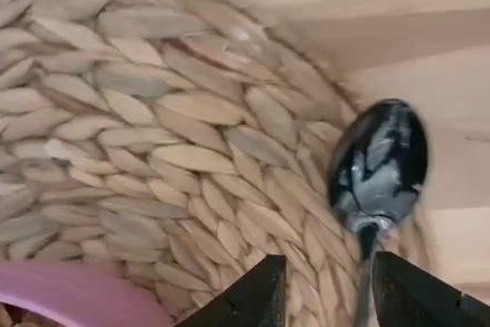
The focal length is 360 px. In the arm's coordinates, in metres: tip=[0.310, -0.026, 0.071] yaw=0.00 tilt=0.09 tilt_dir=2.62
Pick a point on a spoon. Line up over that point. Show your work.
Spoon: at (380, 159)
Where the gripper would land: (333, 202)
Error right in the image ≈ 0.019 m
Error up in the image ≈ 0.020 m
Image right, in the arm's axes = (cos(yaw), sin(yaw)) = (cos(0.00), sin(0.00)) = (1.000, 0.000)
Image up, in the arm's axes = (-sin(yaw), cos(yaw)) = (0.000, 1.000)
Move = error right × image right + error up × image up = 0.019 × (1.000, 0.000) + 0.020 × (0.000, 1.000) = (0.019, 0.020) m
New position = tip + move = (0.310, -0.026) + (0.019, 0.020) = (0.329, -0.006) m
Length of the move = √(0.019² + 0.020²) = 0.028 m
Lined up before moving (within 0.02 m)? 0.028 ≥ 0.02, so no
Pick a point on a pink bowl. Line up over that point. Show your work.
Pink bowl: at (86, 299)
Where the gripper would land: (333, 202)
Error right in the image ≈ -0.090 m
Error up in the image ≈ -0.025 m
Image right, in the arm's axes = (cos(yaw), sin(yaw)) = (cos(0.00), sin(0.00)) = (1.000, 0.000)
Image up, in the arm's axes = (-sin(yaw), cos(yaw)) = (0.000, 1.000)
Move = error right × image right + error up × image up = -0.090 × (1.000, 0.000) + (-0.025) × (0.000, 1.000) = (-0.090, -0.025) m
New position = tip + move = (0.310, -0.026) + (-0.090, -0.025) = (0.220, -0.051) m
Length of the move = √((-0.090)² + (-0.025)²) = 0.093 m
Lined up before moving (within 0.02 m)? 0.093 ≥ 0.02, so no
